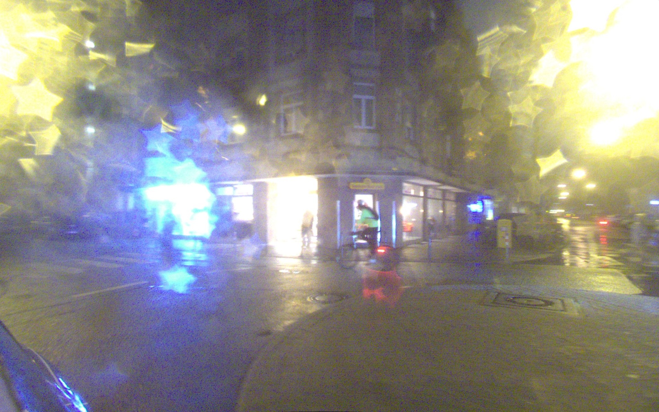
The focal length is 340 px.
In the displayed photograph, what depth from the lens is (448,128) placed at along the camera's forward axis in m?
23.7

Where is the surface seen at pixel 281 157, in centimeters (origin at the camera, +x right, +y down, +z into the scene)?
(-205, -218, 1626)

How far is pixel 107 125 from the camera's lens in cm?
2449

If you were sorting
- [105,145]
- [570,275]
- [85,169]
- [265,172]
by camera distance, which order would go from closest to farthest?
[570,275] < [265,172] < [105,145] < [85,169]

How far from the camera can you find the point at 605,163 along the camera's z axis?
32.4 m

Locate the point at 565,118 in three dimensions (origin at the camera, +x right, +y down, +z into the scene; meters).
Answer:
(12.55, -4.37, 17.84)

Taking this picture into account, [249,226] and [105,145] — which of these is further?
[105,145]

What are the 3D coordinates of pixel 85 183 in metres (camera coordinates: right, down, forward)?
(-19.44, -1.70, 27.85)

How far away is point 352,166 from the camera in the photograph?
14596mm

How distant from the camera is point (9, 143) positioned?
37.1 m

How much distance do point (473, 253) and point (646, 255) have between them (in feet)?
17.8

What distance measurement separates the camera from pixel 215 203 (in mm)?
18533

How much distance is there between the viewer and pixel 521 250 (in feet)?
48.7

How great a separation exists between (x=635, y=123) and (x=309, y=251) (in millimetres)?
34770

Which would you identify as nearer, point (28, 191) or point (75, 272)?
point (75, 272)

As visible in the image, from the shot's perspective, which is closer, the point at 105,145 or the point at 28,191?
the point at 105,145

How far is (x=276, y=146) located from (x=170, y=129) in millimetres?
8575

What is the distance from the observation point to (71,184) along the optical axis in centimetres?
2856

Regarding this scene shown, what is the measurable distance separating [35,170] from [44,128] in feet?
14.1

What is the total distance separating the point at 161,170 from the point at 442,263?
18047mm

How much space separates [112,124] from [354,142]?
18941 millimetres

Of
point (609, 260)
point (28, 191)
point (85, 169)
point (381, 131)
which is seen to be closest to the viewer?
point (609, 260)

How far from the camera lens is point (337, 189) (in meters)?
14.3
